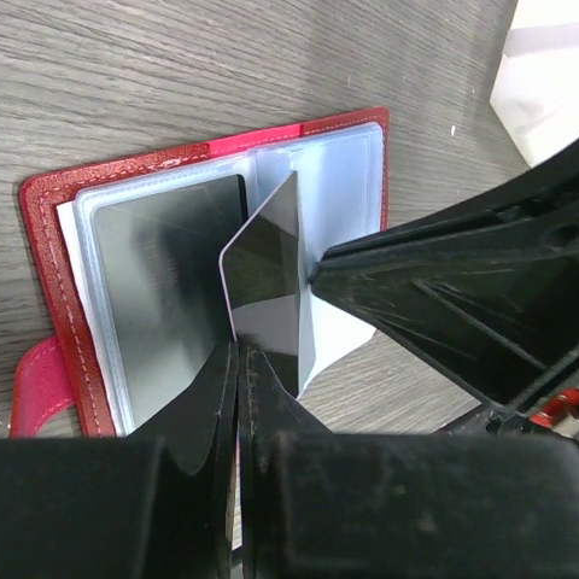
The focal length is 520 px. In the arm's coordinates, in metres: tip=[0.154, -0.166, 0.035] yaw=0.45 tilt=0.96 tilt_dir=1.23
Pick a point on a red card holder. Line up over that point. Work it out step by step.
Red card holder: pixel (58, 376)
Going straight down, the gripper lands at: (182, 335)
Offset right in the image ≈ -0.041 m
Offset up in the image ≈ -0.001 m
Image right, in the arm's axes = (cos(yaw), sin(yaw)) = (cos(0.45), sin(0.45)) = (0.900, 0.435)
Image up, in the arm's axes = (-sin(yaw), cos(yaw)) = (-0.435, 0.900)
Move = offset right · image right + offset up · image up = -0.041 · (0.900, 0.435) + (-0.001) · (-0.435, 0.900) = (-0.036, -0.019) m
New position = tip + move = (0.154, -0.166) + (-0.036, -0.019) = (0.118, -0.185) m
Distance to move = √((-0.036)² + (-0.019)²) = 0.041 m
Lined up before the move (within 0.02 m)? 0.041 ≥ 0.02, so no
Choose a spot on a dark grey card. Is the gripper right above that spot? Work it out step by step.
Dark grey card: pixel (164, 232)
Going straight down, the gripper lands at: (182, 335)
Offset right in the image ≈ -0.007 m
Offset up in the image ≈ 0.034 m
Image right, in the arm's axes = (cos(yaw), sin(yaw)) = (cos(0.45), sin(0.45)) = (0.900, 0.435)
Image up, in the arm's axes = (-sin(yaw), cos(yaw)) = (-0.435, 0.900)
Move = offset right · image right + offset up · image up = -0.007 · (0.900, 0.435) + 0.034 · (-0.435, 0.900) = (-0.021, 0.028) m
New position = tip + move = (0.154, -0.166) + (-0.021, 0.028) = (0.133, -0.138) m
Distance to move = √((-0.021)² + 0.028²) = 0.035 m
Lined up (within 0.02 m)? 0.035 ≥ 0.02, so no
